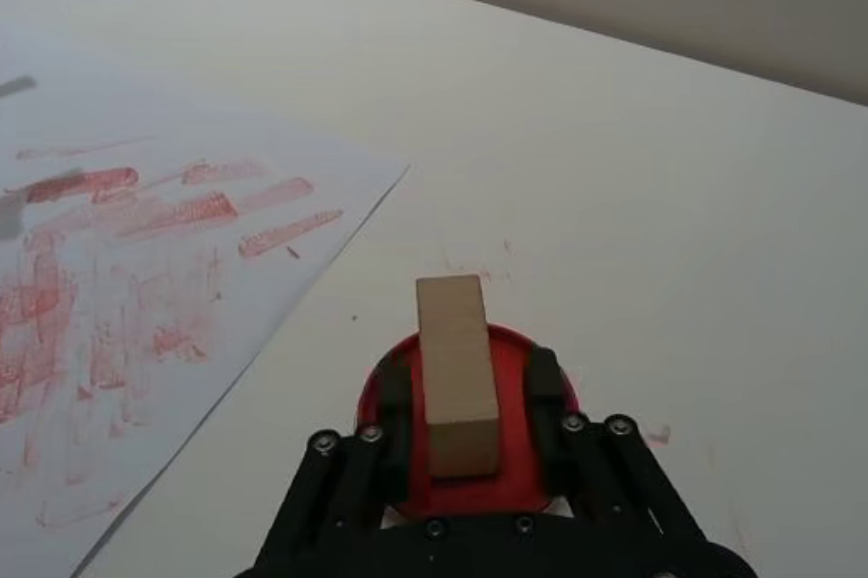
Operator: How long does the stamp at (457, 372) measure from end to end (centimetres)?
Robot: 4.8
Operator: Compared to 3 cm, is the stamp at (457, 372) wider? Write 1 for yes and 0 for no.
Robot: 0
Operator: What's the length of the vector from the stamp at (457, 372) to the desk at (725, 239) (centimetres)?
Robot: 14.7
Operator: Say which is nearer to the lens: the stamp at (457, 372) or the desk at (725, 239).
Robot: stamp
